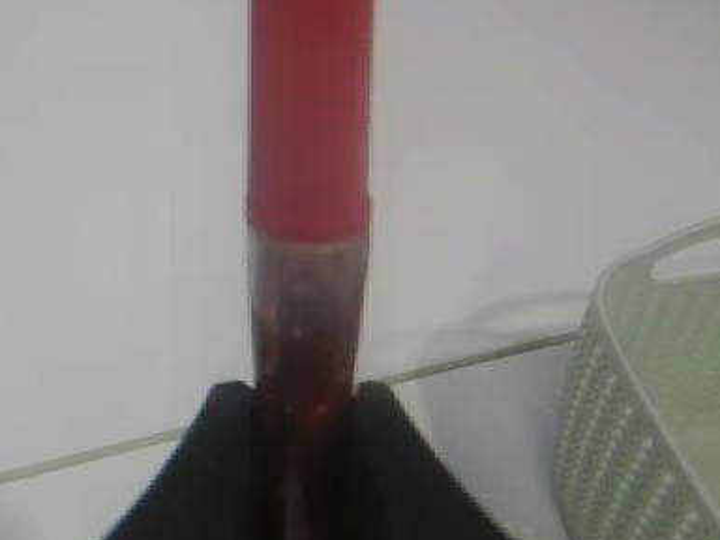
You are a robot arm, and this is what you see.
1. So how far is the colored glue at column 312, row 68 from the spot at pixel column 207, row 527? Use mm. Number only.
44
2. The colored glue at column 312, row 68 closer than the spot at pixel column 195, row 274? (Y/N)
Y.
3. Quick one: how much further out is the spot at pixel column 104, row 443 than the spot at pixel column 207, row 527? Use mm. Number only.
246
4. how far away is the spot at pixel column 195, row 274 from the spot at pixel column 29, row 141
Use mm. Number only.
122
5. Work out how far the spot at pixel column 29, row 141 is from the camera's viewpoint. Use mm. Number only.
444
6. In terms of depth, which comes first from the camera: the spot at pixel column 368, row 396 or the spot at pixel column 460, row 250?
spot at pixel column 368, row 396
